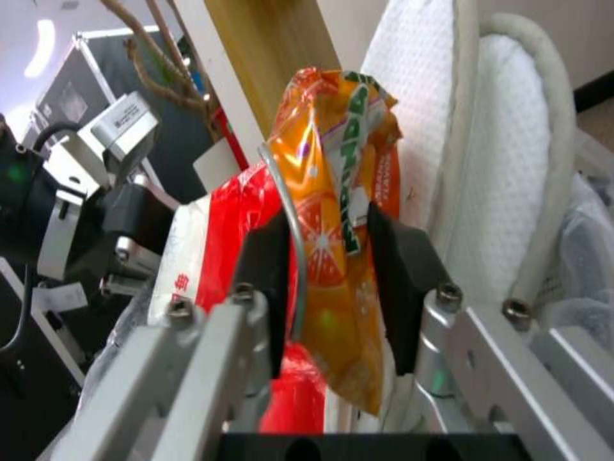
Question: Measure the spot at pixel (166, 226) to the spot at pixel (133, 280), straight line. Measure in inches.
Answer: approximately 1.5 inches

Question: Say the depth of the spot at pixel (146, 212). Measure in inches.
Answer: approximately 7.3 inches

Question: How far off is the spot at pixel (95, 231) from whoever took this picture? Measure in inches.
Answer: approximately 7.5 inches

